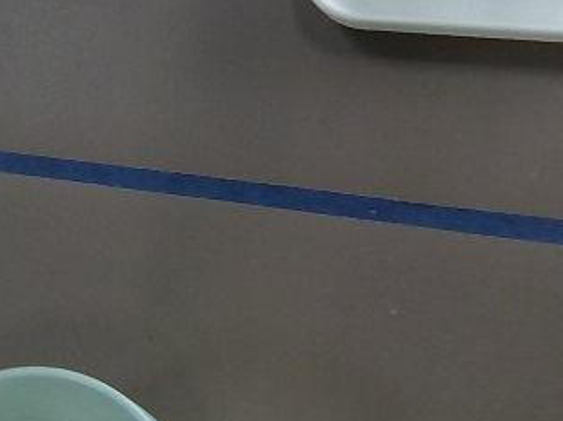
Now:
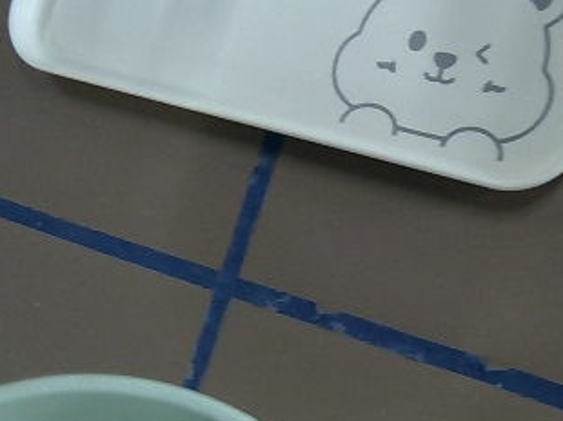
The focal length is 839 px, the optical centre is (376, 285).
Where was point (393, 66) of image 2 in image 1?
out of view
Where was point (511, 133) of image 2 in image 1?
out of view
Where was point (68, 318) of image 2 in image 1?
[441, 323]
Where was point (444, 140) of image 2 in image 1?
out of view
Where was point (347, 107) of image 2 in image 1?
out of view
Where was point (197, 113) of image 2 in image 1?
out of view
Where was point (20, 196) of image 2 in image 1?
[336, 185]
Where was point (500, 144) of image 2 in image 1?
out of view
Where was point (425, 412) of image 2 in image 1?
out of view
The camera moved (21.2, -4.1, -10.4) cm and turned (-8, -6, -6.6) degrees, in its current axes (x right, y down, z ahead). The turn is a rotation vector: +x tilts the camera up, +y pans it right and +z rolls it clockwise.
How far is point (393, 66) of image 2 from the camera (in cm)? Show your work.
Same point in image 1: out of view, so can't triangulate
Estimated depth ≈ 38.0 cm
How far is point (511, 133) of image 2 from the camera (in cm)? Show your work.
Same point in image 1: out of view, so can't triangulate
Estimated depth ≈ 35.8 cm
